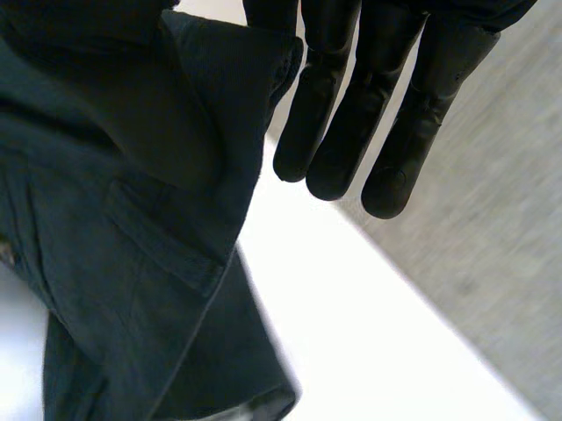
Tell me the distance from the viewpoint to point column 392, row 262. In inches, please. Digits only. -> 26.9
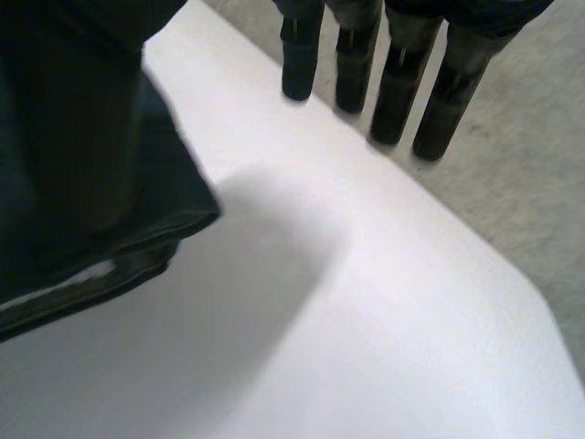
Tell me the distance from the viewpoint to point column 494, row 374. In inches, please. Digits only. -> 11.1
